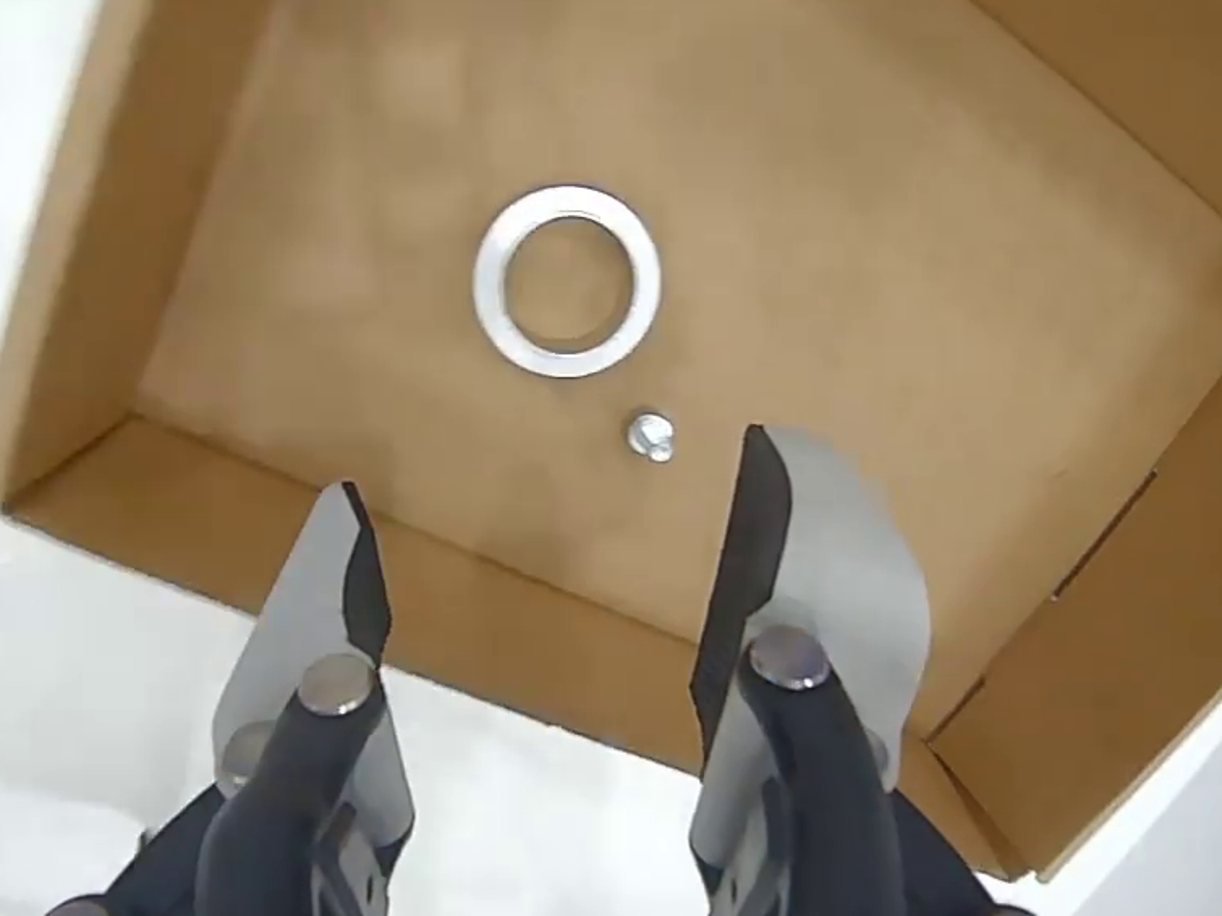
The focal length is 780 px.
<question>Please tell me the depth of the washer located at [554, 203] as seen from the camera. (Unit: m)</question>
<answer>~0.206 meters</answer>
<question>For a two-finger grasp, how wide is the washer located at [554, 203] in m?</question>
<answer>~0.052 meters</answer>
